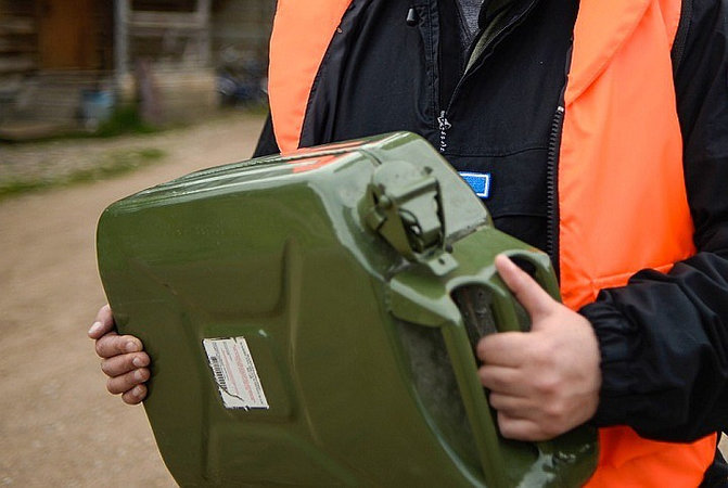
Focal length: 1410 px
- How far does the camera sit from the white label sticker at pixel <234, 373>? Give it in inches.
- approx. 51.1 in
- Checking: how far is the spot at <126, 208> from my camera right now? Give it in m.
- approx. 1.334 m
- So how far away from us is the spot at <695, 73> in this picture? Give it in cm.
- approx. 130.9 cm
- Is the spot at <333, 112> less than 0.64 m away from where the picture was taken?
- no
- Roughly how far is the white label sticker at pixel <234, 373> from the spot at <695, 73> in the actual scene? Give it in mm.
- approx. 510 mm
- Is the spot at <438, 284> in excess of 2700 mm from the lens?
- no
